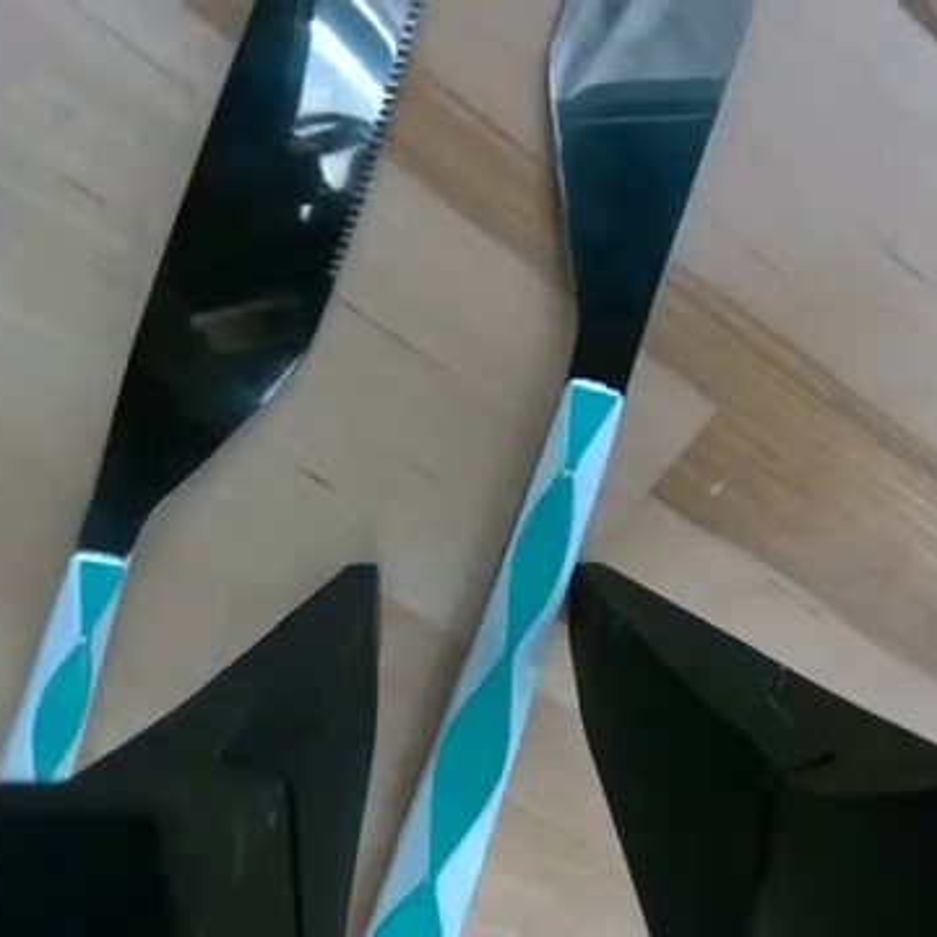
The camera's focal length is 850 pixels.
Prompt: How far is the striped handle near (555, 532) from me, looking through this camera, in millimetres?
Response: 106mm

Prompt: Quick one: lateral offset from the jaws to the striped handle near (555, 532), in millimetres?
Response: 8mm right

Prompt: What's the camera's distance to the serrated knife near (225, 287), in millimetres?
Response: 96mm

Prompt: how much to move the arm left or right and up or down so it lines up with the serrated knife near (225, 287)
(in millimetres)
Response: 31mm left and 41mm up

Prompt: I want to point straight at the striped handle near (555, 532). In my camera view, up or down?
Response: Up

